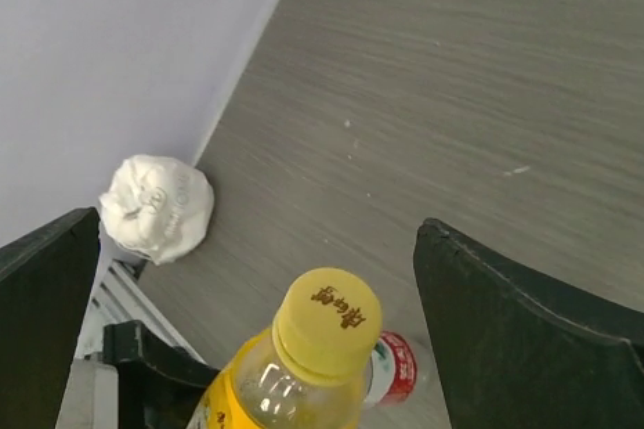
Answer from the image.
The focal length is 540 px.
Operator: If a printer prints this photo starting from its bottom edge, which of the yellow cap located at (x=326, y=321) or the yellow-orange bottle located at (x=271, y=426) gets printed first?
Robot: the yellow-orange bottle
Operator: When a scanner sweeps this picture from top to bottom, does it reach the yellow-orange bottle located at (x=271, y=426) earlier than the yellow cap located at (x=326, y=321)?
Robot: no
